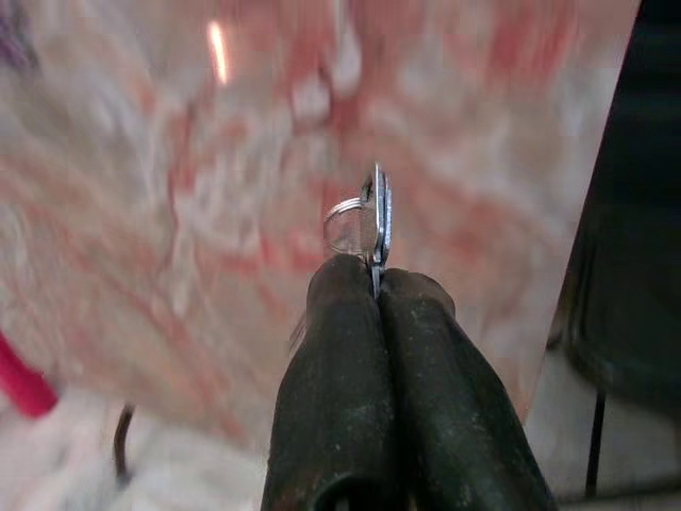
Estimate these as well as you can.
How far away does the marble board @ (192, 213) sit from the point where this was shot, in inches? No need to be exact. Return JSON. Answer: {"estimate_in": 15}
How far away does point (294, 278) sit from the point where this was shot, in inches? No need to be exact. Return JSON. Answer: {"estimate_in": 15}
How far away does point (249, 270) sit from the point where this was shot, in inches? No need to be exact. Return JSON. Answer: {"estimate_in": 15}
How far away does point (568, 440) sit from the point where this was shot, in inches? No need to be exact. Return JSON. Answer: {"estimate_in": 33}
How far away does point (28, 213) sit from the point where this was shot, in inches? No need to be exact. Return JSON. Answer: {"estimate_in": 20}
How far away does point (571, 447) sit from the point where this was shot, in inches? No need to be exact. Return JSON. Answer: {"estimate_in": 34}
